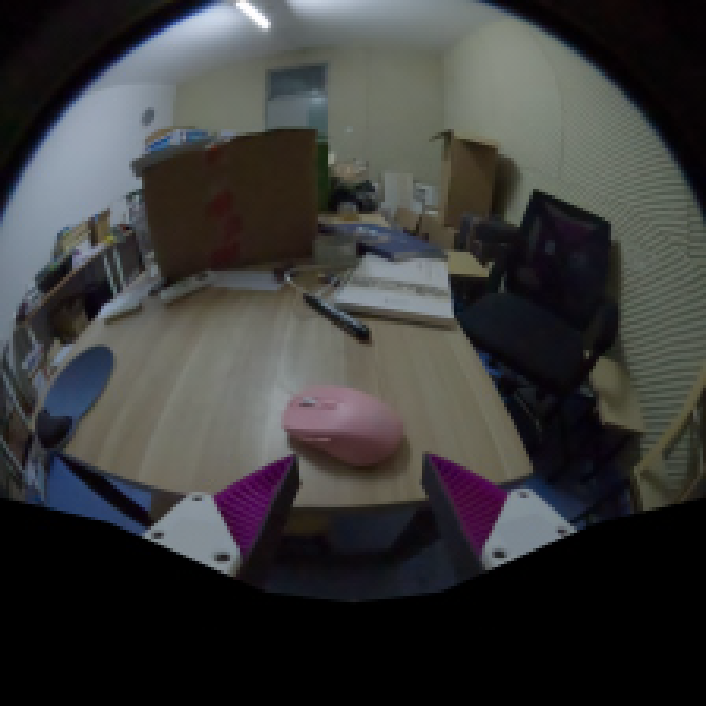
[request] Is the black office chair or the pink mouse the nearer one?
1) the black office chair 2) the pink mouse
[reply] 2)
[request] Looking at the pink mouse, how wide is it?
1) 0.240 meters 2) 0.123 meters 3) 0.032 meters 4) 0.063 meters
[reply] 4)
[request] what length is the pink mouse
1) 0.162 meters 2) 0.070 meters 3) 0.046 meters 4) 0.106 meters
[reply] 4)
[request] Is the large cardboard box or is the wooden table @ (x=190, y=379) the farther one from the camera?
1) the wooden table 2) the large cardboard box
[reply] 2)
